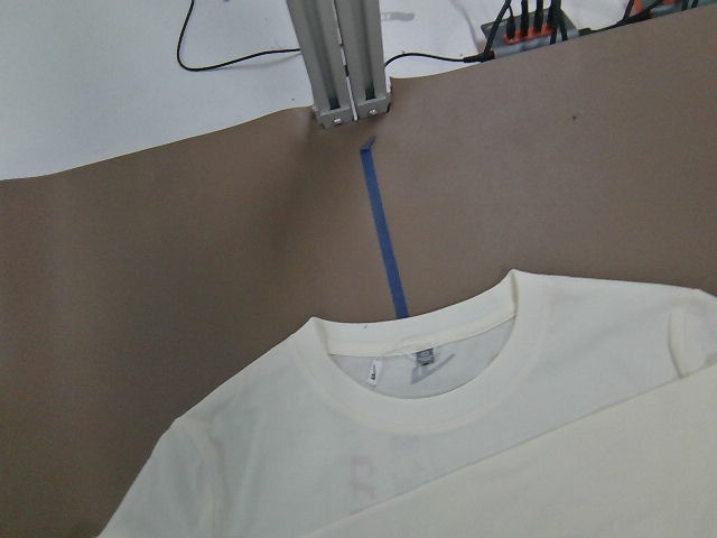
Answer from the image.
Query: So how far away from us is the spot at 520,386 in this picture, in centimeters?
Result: 39.5 cm
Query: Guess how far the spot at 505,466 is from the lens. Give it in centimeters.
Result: 38.0 cm
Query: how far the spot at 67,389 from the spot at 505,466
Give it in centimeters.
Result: 36.1 cm
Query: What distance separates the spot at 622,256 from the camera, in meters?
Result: 0.416 m
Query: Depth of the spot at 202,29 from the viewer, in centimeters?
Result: 67.1 cm
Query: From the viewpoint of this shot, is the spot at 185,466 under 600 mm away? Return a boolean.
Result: true
